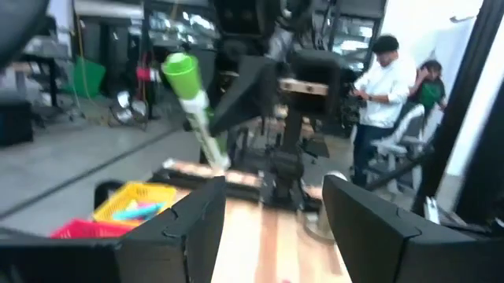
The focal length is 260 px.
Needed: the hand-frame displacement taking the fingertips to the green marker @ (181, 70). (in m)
left 0.055 metres, up 0.044 metres and forward 0.066 metres
